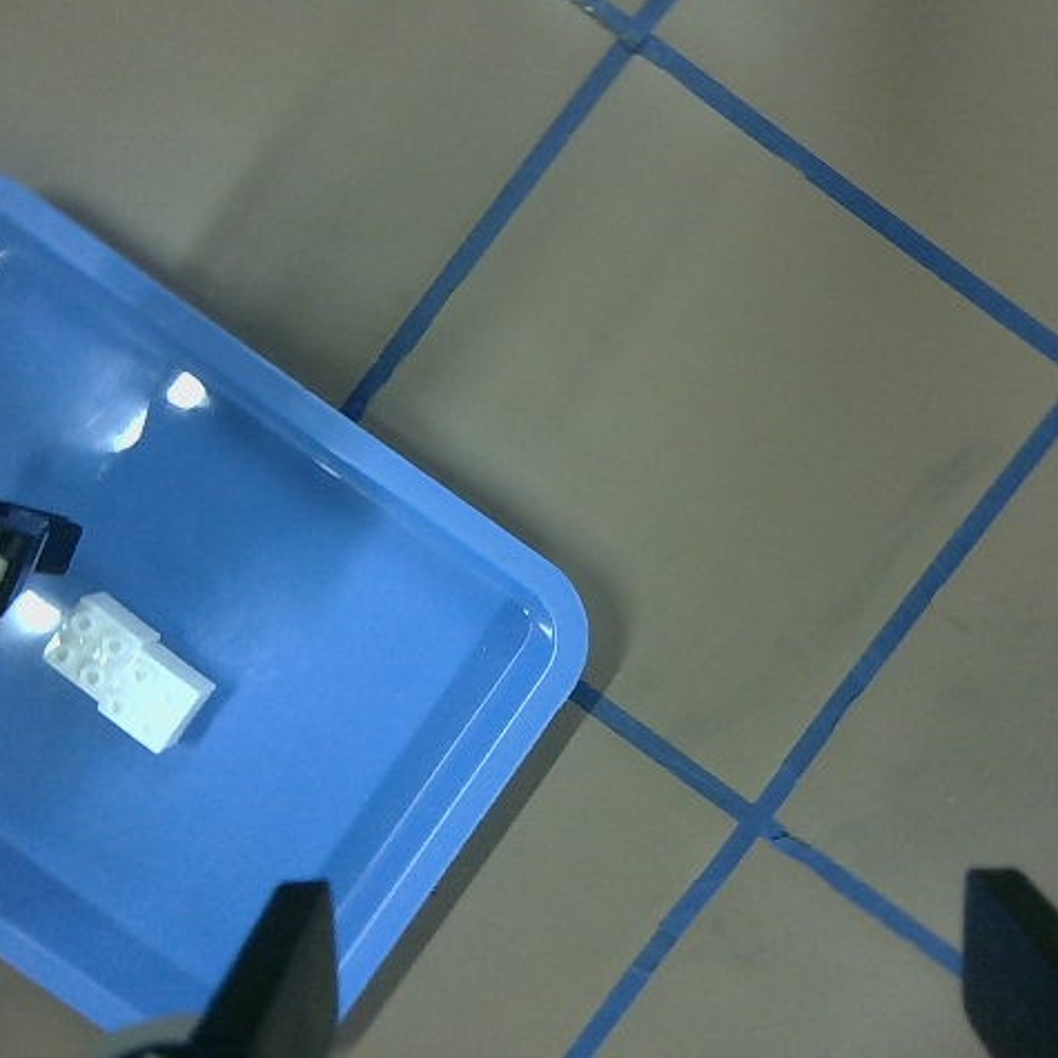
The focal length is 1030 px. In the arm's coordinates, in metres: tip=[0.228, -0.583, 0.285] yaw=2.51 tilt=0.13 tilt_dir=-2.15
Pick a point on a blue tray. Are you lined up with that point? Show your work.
Blue tray: at (390, 647)
Going straight down, the gripper lands at: (606, 676)
Gap right in the image ~ -0.092 m
Gap up in the image ~ 0.014 m
Image right, in the arm's axes = (cos(yaw), sin(yaw)) = (cos(2.51), sin(2.51)) = (-0.807, 0.590)
Image up, in the arm's axes = (-sin(yaw), cos(yaw)) = (-0.590, -0.807)
Move = gap right * image right + gap up * image up = -0.092 * (-0.807, 0.590) + 0.014 * (-0.590, -0.807) = (0.066, -0.066) m
Target = tip + move = (0.228, -0.583) + (0.066, -0.066) = (0.294, -0.649) m
Length of the move = sqrt(0.066**2 + (-0.066)**2) = 0.093 m
Lined up (within 0.02 m)? 0.093 >= 0.02, so no
